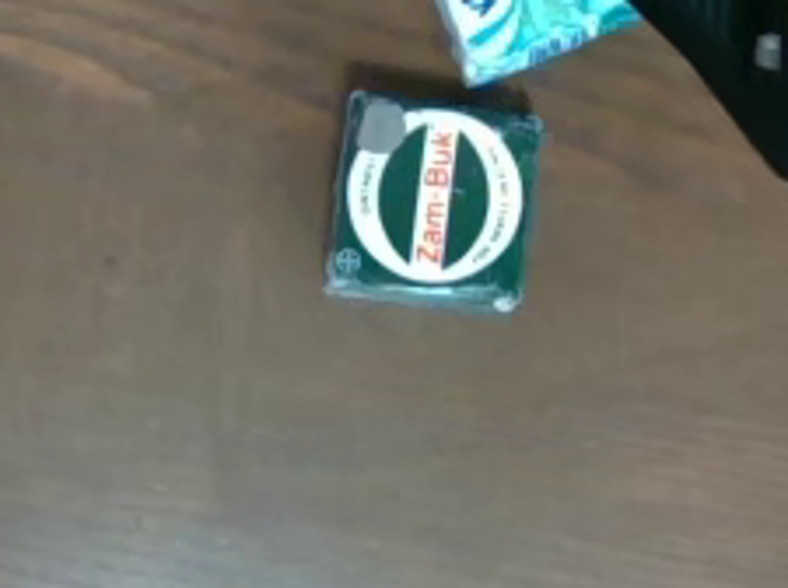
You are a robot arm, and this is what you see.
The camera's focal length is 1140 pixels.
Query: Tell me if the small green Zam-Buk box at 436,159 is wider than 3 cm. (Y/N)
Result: Y
